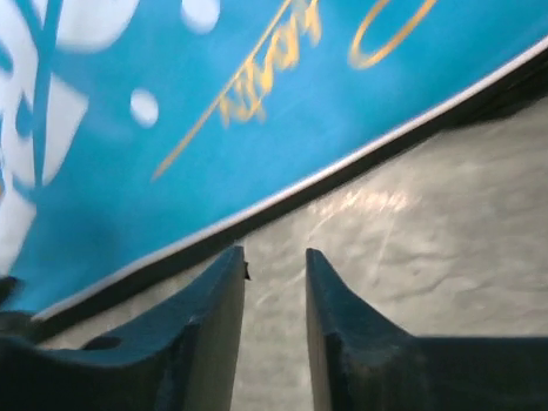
<question>Distance from camera: which is greater, the point at column 547, row 74 or the point at column 199, row 190?</question>
<answer>The point at column 199, row 190</answer>
<question>What's the depth of the point at column 164, row 46 in this frame (centimeters)? Round it.</question>
<answer>21cm</answer>
<question>Ranking the point at column 53, row 219 and the point at column 128, row 83 by distance from the camera, which comes out farther?</question>
<answer>The point at column 53, row 219</answer>
<question>How far is the point at column 275, row 281 from where the picture was taken (centimeters)? Round it.</question>
<answer>26cm</answer>
<question>How far are the point at column 164, row 46 and the point at column 275, row 281 from each other (centimeters)? Round it.</question>
<answer>14cm</answer>
